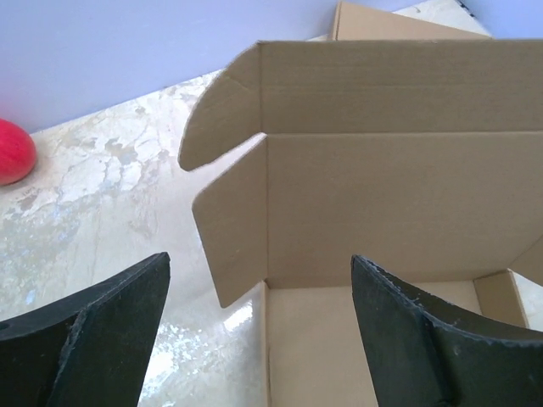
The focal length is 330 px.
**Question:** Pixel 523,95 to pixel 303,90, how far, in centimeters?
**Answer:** 12 cm

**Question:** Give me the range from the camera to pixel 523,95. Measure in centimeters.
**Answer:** 17 cm

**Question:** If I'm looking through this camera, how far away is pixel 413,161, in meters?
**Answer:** 0.21 m

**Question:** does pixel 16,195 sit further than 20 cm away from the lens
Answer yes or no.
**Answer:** yes

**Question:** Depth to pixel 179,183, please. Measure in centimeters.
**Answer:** 43 cm

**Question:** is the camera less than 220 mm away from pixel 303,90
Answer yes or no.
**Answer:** yes

